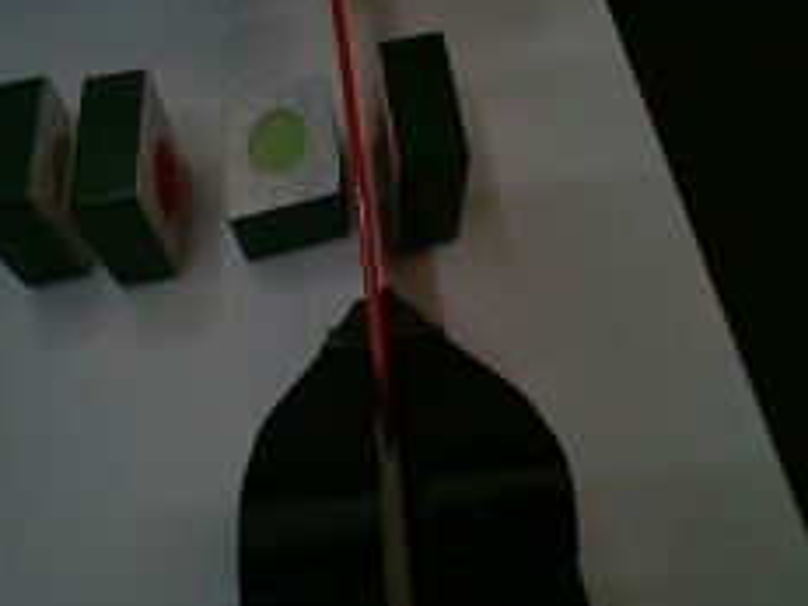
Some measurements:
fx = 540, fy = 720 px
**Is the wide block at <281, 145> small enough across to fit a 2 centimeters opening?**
No.

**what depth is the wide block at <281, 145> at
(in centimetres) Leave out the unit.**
15.3

